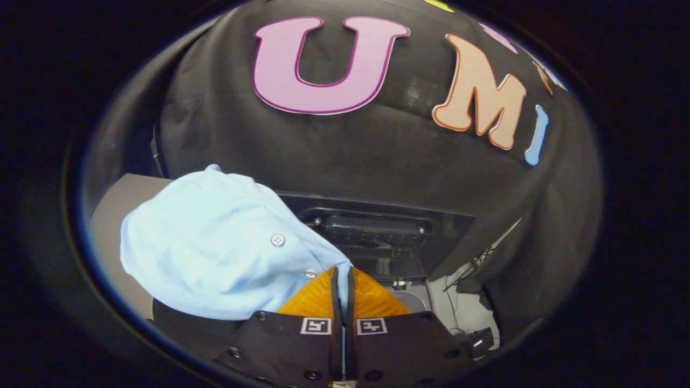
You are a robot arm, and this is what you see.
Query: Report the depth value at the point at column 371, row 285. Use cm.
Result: About 10.4 cm
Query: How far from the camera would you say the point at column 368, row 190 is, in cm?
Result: About 42.9 cm
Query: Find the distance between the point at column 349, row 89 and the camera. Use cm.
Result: About 26.5 cm
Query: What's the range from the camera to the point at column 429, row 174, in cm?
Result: About 39.4 cm
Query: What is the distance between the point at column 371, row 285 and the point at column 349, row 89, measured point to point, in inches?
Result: About 13.4 in
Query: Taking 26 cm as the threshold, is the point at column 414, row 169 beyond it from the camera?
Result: Yes
